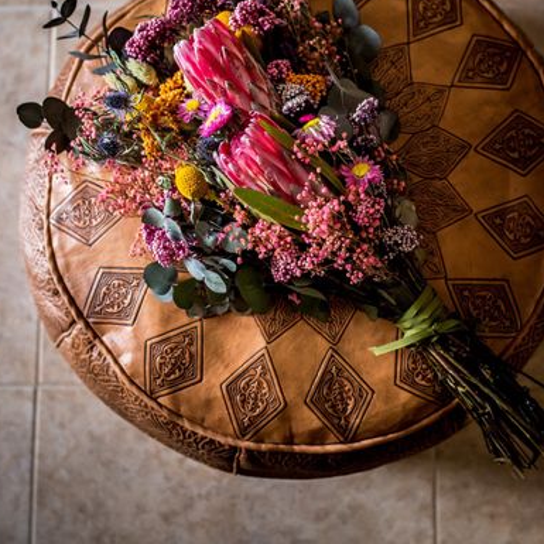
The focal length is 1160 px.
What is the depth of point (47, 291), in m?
1.110
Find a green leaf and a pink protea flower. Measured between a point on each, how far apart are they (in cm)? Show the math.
Green leaf: at (312, 158), depth ≈ 92.0 cm
Pink protea flower: at (222, 69), depth ≈ 91.4 cm
Gap in the image plane ≈ 10.0 cm
Depth gap = 92.0 − 91.4 = 0.6 cm
Straight-line distance = √(gap in the image plane² + depth gap²) = √(10.0² + 0.6²) = 10.0 cm
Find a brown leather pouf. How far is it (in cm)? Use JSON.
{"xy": [284, 355], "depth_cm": 104.6}
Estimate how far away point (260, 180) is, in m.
0.909
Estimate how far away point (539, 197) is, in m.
1.075
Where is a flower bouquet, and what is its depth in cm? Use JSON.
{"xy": [272, 171], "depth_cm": 90.7}
